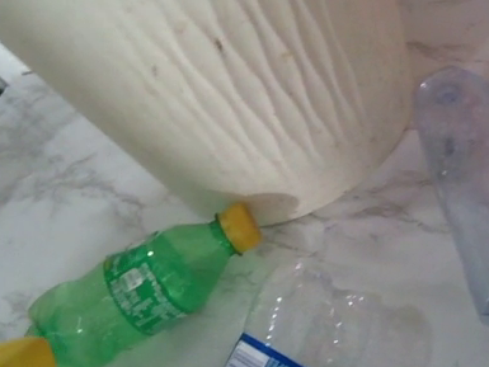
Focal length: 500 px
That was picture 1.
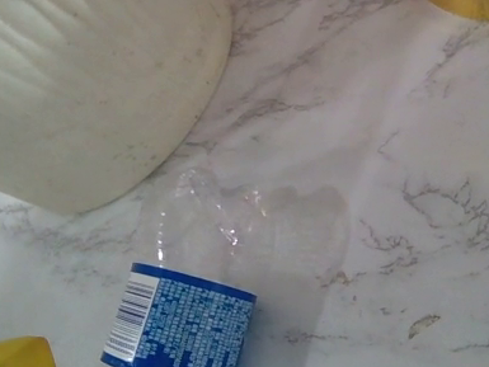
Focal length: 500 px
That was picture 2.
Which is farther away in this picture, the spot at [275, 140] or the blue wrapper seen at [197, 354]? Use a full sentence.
In this photo, of the spot at [275, 140] and the blue wrapper seen at [197, 354], the more distant one is the spot at [275, 140].
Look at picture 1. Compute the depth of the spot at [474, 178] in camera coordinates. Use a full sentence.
By my estimate, the spot at [474, 178] is 24.4 centimetres from the camera.
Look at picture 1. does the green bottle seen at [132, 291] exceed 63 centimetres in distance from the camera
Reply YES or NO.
NO
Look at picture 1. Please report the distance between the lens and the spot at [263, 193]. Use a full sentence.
The spot at [263, 193] appears at a camera distance of 32.6 centimetres.
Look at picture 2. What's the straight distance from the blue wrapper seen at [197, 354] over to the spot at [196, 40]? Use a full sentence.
The real-world distance between the blue wrapper seen at [197, 354] and the spot at [196, 40] is approximately 19.5 centimetres.
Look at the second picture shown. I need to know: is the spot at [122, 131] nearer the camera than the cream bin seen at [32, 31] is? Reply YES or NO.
NO
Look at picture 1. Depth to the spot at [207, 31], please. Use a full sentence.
By my estimate, the spot at [207, 31] is 23.3 centimetres from the camera.
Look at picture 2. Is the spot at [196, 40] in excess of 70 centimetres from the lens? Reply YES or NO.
NO
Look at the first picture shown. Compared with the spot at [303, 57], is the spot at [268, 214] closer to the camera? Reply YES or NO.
NO
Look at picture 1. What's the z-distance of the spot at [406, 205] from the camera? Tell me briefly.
The spot at [406, 205] sits 31.4 centimetres from the camera.
